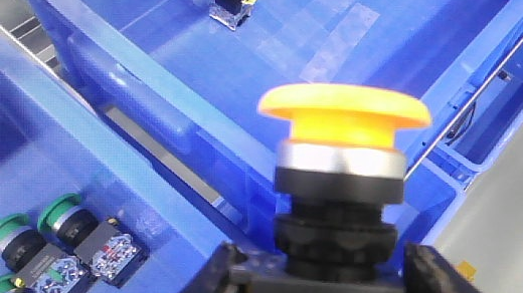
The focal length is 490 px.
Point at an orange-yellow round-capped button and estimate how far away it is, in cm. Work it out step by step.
Pixel: (327, 113)
Endpoints: (258, 110), (430, 119)
Size in the image = √((430 - 258)² + (119 - 110)²) = 172 px
Actual size ≈ 3.5 cm
Distance = focal length · actual size / size in the image = 490 · 3.5 / 172 = 10.0 cm
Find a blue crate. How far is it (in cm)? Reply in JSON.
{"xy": [510, 98], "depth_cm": 126.8}
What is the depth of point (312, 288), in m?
0.09
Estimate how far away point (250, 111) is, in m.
0.48
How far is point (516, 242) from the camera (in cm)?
129.4
